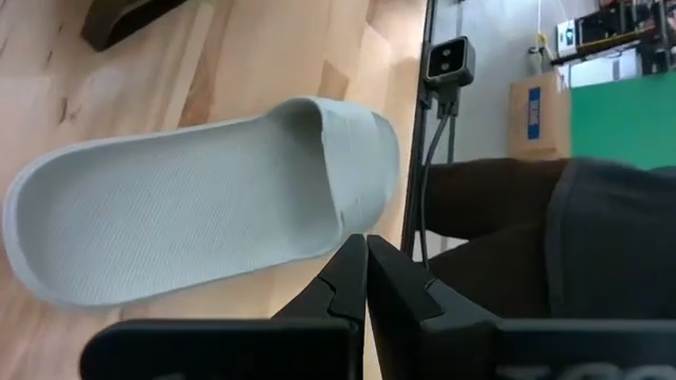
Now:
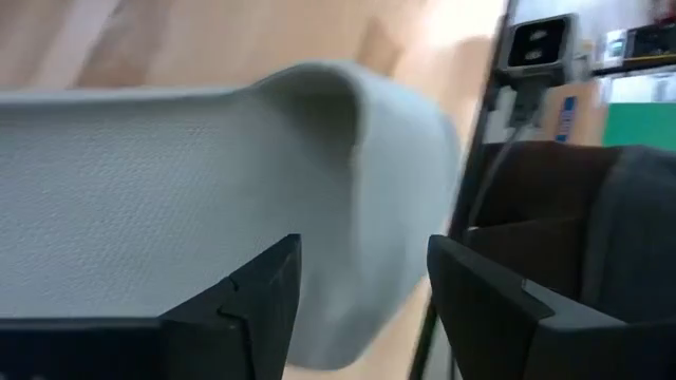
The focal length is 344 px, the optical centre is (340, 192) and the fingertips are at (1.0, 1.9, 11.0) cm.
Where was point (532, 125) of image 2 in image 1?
[452, 115]
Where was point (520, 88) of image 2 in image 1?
[440, 91]
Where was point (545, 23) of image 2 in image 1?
[448, 44]
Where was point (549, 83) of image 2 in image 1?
[459, 85]
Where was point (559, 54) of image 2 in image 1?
[462, 63]
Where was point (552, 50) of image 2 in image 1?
[458, 61]
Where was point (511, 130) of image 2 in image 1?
[441, 121]
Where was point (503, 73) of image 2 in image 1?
[427, 82]
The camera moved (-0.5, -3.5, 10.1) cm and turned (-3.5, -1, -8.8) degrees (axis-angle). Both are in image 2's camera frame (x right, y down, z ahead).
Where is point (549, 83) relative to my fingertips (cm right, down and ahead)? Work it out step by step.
Match in image 1: (459, 85)
Lens distortion: small
With the camera's turn undone = (459, 85) rotated by (3.5, 1, 8.8) degrees = (485, 81)
Disparity in x = 485 - 549 = -64 px
Pixels from centre = 485 - 340 = 145 px
Depth = (focal length · move right - pixels from centre · move ahead) / disparity = (344 · (-0.5) - 145 · 10.1) / (-64) = (-172 - 1464.5) / (-64) = -1636.5 / (-64) = 25.6 cm
Right of the camera ≈ 15.9 cm
Down from the camera ≈ -8.2 cm
From the fingertips = (right, down, depth) - fingertips = (15.9, -8.2, 25.6) - (1.0, 1.9, 11.0) = (14.9, -10.1, 14.6) cm
Would the fingertips close on that exact spot? no
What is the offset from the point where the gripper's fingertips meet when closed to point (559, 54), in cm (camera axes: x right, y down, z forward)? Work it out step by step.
Match in image 1: (462, 63)
Lens distortion: small
With the camera's turn undone = (462, 63) rotated by (3.5, 1, 8.8) degrees = (492, 59)
Disparity in x = 492 - 559 = -67 px
Pixels from centre = 492 - 340 = 152 px
Depth = (focal length · move right - pixels from centre · move ahead) / disparity = (344 · (-0.5) - 152 · 10.1) / (-67) = (-172 - 1535.2) / (-67) = -1707.2 / (-67) = 25.5 cm
Right of the camera ≈ 16.5 cm
Down from the camera ≈ -10.4 cm
From the fingertips = (right, down, depth) - fingertips = (16.5, -10.4, 25.5) - (1.0, 1.9, 11.0) = (15.5, -12.3, 14.5) cm
Would the fingertips close on that exact spot? no
